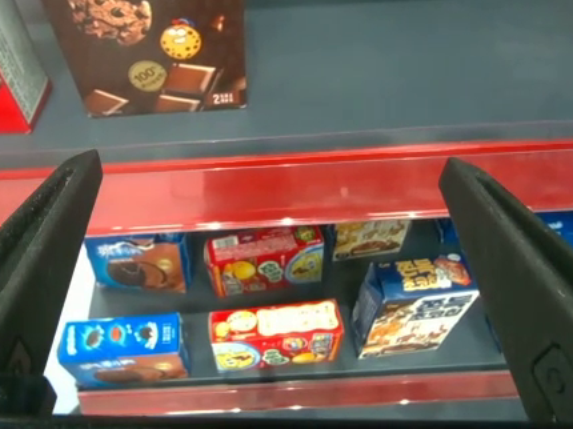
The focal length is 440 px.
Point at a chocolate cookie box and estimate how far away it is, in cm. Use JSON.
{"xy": [119, 351], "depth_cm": 44.8}
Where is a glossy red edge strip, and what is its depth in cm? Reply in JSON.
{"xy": [485, 384], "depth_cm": 49.9}
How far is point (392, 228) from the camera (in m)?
0.56
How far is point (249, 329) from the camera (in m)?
0.46
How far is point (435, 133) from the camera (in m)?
0.22
